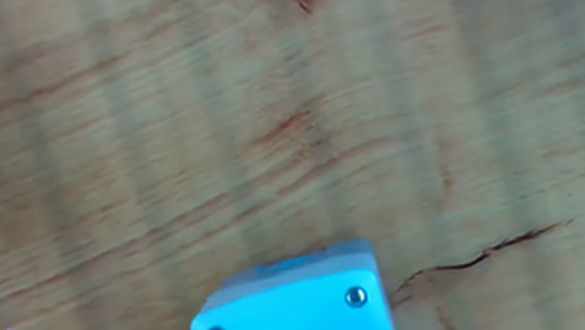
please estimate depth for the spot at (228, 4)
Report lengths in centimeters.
35.3 centimeters.
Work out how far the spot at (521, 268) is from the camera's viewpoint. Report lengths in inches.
13.8 inches.
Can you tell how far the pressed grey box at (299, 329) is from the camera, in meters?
0.287 meters.
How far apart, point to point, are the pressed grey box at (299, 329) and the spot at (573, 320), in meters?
0.142 meters.
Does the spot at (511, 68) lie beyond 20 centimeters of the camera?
Yep.
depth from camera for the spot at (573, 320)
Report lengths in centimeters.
35.0 centimeters.
